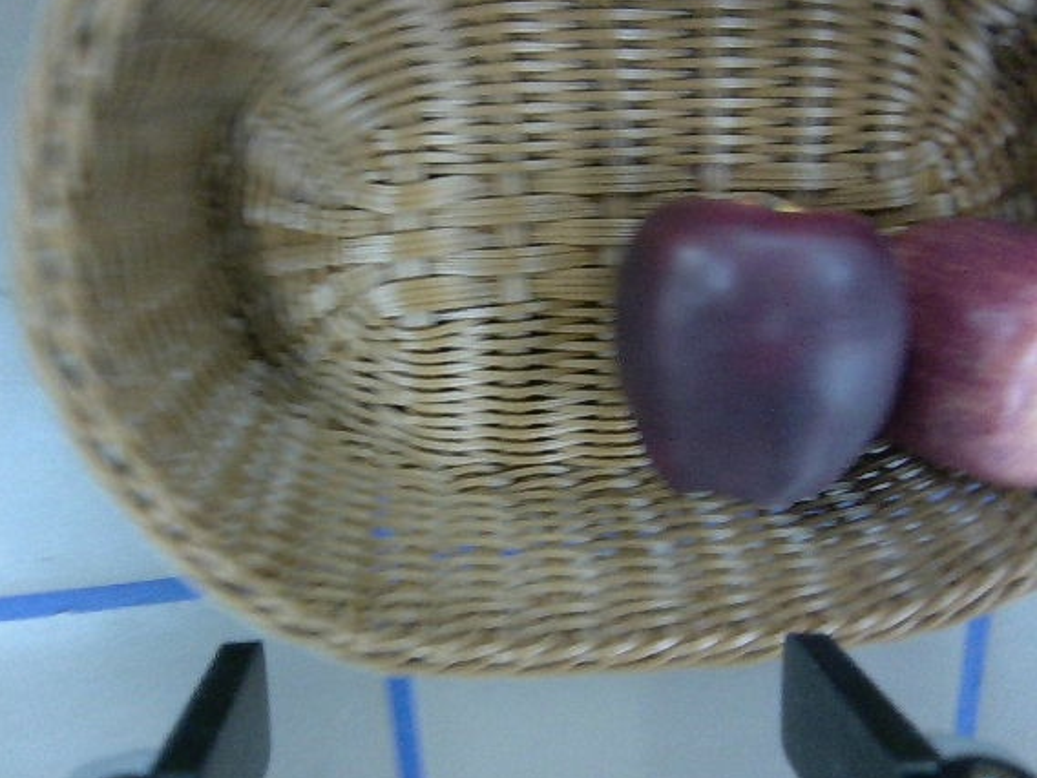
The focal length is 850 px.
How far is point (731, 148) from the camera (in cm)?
27.4
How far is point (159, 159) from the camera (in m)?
0.225
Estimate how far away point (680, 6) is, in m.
0.258
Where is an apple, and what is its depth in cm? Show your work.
Location: (764, 315)
Edge pixels: (742, 497), (773, 208)
Size in the image = √((773 − 742)² + (497 − 208)²) = 291 px
Physical size ≈ 8.2 cm
Depth = focal length × physical size / size in the image = 850 × 8.2 / 291 = 24.0 cm
